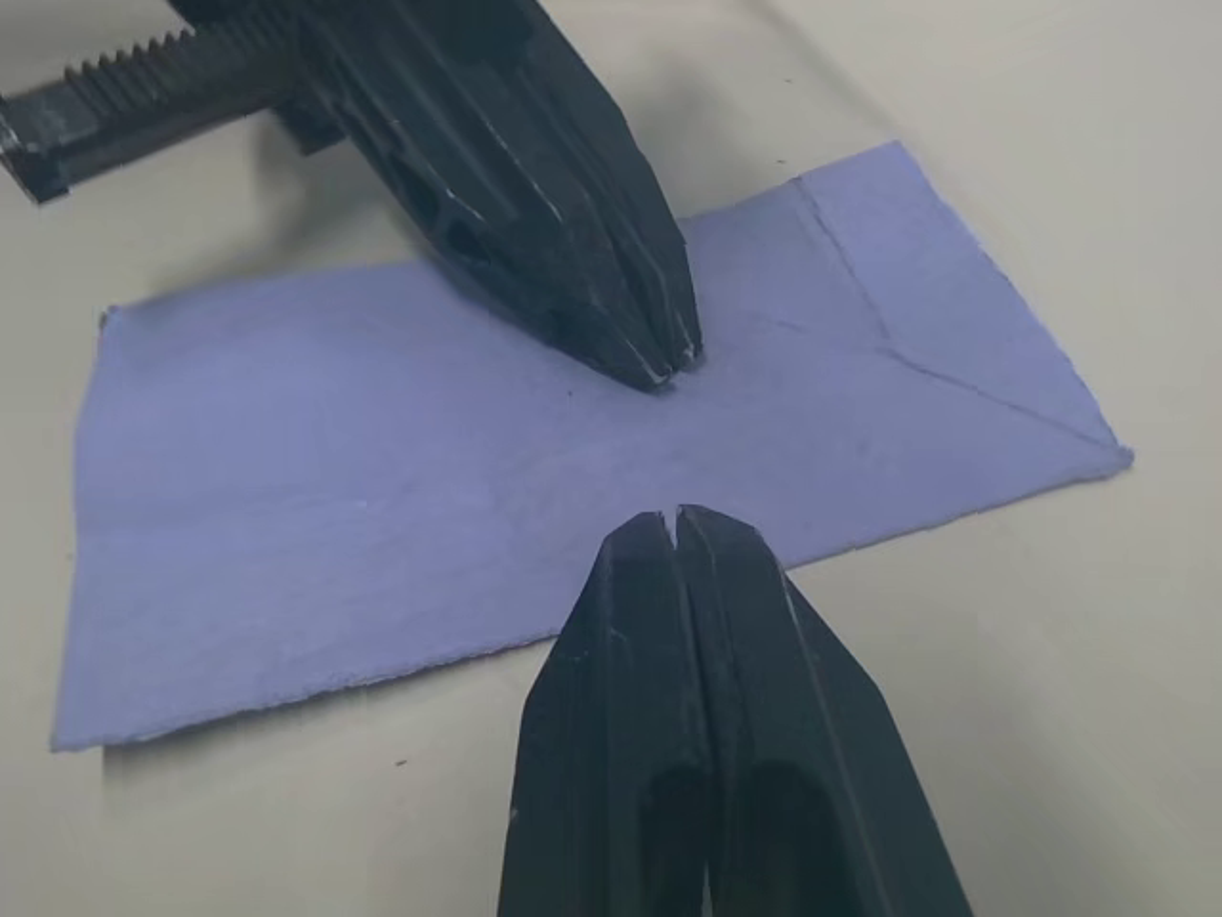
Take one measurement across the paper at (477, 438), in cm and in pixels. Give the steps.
Physical size ≈ 15.2 cm
Endpoints: (78, 536), (1026, 306)
Size in pixels = sqrt((1026 - 78)^2 + (536 - 306)^2) = 976 px
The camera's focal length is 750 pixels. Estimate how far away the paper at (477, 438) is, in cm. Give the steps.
Depth = focal length * physical size / size in pixels = 750 * 15.2 / 976 = 11.7 cm
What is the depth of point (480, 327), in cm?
12.5
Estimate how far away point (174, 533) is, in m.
0.106
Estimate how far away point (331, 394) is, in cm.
11.8
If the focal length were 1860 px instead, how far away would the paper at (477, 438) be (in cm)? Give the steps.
Depth = focal length * physical size / size in pixels = 1860 * 15.2 / 976 = 29.0 cm
